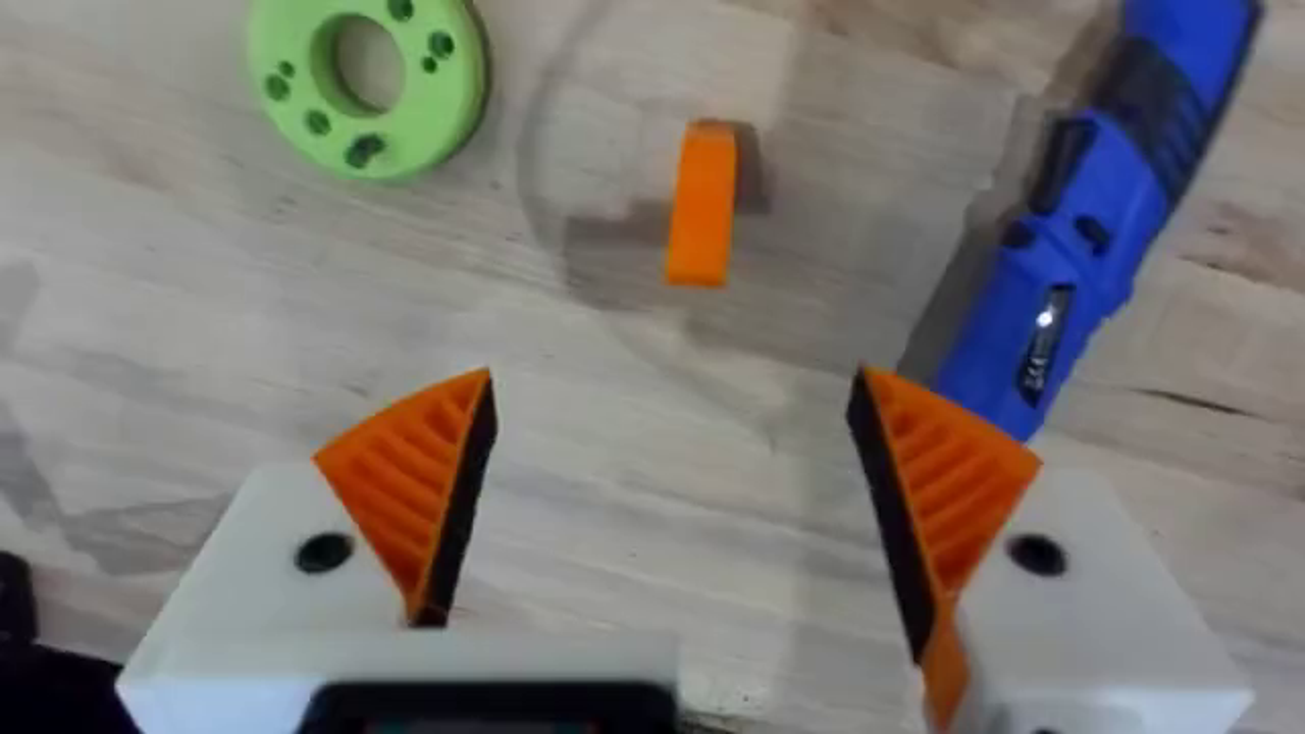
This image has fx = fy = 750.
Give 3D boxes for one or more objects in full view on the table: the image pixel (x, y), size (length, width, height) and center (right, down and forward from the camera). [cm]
1. orange rectangular block: [700, 243], [4.4, 2.0, 8.7], [1.9, -6.5, 27.1] cm

